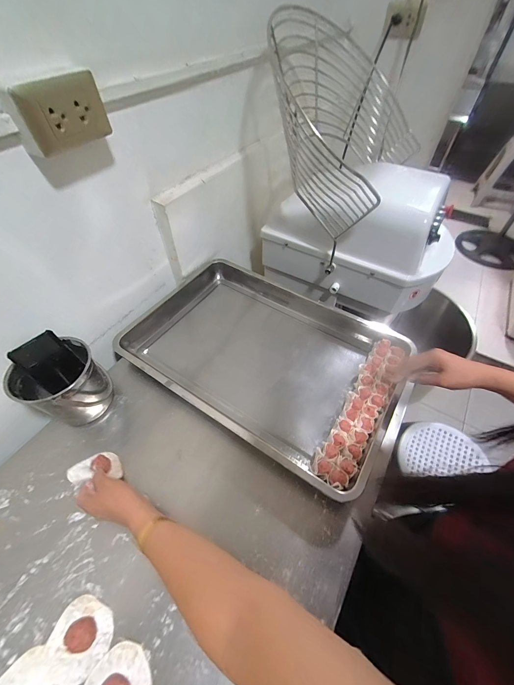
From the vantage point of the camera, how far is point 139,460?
0.518m

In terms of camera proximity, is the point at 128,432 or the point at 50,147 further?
the point at 128,432

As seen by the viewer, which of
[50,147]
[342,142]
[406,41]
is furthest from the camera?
[406,41]

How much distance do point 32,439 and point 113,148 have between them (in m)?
0.560

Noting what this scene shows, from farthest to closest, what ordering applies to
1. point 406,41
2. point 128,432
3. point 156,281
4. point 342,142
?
1. point 406,41
2. point 342,142
3. point 156,281
4. point 128,432

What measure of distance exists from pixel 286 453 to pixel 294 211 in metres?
0.638

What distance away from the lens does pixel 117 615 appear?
0.387m

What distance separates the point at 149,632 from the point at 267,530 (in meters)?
0.201

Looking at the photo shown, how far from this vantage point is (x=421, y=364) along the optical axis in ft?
1.497

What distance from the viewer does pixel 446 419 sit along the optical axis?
1.329 m

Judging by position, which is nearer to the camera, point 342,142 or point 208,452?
point 208,452

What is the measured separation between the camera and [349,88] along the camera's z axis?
2.600 ft

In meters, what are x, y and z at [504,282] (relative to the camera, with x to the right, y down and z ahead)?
(1.657, -0.395, 1.819)

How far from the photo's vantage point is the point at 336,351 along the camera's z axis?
0.666 metres

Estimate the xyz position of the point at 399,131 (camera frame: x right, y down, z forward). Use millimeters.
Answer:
(409, -604, 797)

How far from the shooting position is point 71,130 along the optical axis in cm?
40.3

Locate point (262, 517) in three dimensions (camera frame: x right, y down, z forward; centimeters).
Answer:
(0.9, 29.4, 45.7)

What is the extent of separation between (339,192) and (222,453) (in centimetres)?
61.7

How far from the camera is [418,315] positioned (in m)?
1.030

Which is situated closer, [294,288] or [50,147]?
[50,147]

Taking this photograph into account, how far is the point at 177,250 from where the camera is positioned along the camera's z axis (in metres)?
0.700

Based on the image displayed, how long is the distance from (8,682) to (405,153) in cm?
132.7

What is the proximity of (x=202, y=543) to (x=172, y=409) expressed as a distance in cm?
29.3
